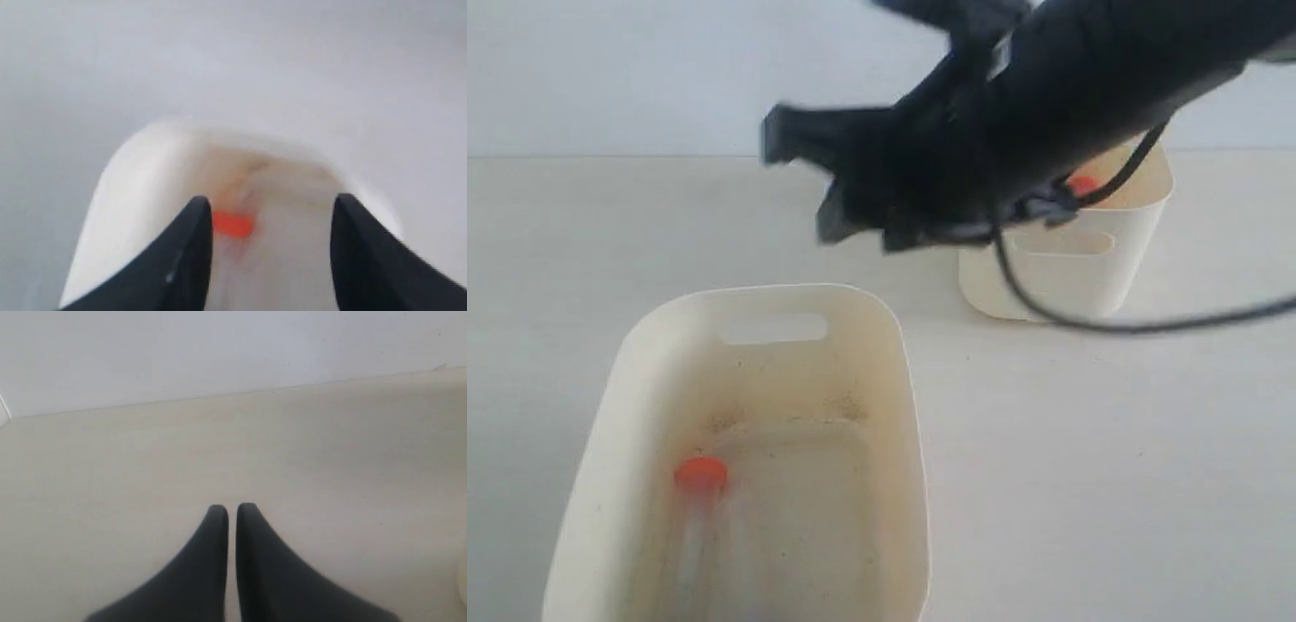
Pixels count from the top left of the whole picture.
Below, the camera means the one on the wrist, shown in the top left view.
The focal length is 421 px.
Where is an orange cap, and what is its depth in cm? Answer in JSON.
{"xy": [233, 223], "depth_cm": 35.3}
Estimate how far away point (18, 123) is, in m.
0.544
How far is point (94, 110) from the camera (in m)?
0.488
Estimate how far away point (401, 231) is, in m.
0.314
